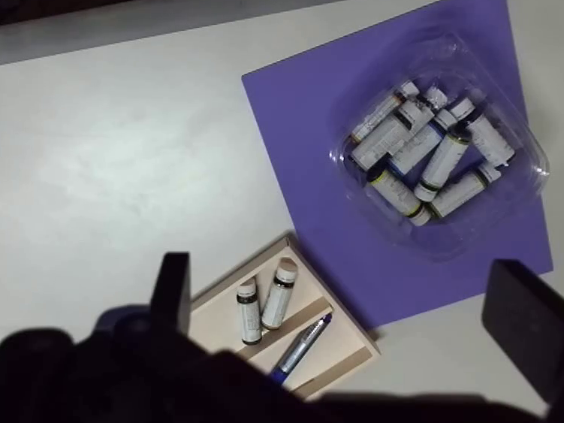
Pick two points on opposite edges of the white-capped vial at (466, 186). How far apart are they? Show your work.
Physical span ≈ 7.4 cm
Edges: (432, 210), (494, 168)
Span in the image = √((494 − 432)² + (210 − 168)²) = 75 px
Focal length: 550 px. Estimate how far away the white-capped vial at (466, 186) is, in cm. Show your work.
Depth = focal length × physical span ÷ span in the image = 550 × 7.4 ÷ 75 = 54.3 cm
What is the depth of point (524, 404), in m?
0.70
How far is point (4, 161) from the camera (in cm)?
57.8
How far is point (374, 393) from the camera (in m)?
0.69
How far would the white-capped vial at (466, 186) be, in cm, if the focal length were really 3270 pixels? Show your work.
Depth = focal length × physical span ÷ span in the image = 3270 × 7.4 ÷ 75 = 322.6 cm
